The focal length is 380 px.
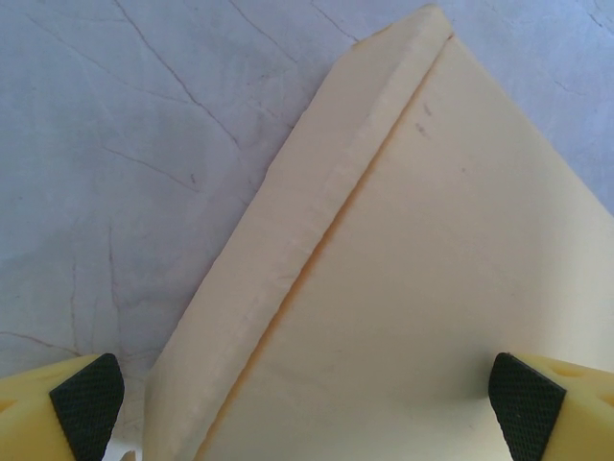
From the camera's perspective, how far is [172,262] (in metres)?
0.098

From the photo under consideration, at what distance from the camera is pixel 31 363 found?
0.294 feet

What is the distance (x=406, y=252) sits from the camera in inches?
3.06

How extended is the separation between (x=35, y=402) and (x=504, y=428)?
0.325 ft

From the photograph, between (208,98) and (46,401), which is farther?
(208,98)

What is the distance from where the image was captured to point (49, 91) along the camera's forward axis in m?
0.082

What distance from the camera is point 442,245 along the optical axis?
8.2 cm

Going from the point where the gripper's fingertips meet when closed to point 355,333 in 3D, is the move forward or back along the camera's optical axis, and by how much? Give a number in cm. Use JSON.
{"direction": "back", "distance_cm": 1.7}

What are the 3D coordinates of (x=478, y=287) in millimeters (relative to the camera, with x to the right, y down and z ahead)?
(42, 13, 89)

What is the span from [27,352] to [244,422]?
5.9 cm

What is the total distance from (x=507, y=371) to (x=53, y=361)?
0.109 m

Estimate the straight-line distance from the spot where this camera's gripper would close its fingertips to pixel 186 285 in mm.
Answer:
38

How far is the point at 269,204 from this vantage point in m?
0.088

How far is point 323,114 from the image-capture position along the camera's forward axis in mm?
89

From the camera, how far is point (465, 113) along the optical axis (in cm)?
8.0

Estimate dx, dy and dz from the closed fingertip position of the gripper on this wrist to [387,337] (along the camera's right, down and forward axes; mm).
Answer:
(17, -13, -14)

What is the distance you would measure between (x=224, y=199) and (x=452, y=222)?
57 mm

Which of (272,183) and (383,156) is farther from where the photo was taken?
(272,183)

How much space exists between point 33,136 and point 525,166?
4.47 inches

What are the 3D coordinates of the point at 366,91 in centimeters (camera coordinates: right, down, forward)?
(1.3, -2.8, 7.6)

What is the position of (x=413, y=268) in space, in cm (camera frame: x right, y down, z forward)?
(2.3, 0.8, 7.9)

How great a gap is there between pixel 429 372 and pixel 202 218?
0.067 metres

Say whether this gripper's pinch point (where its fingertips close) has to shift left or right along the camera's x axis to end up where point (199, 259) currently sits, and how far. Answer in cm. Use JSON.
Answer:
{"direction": "left", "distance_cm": 2.8}

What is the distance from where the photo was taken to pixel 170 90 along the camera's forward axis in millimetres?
91
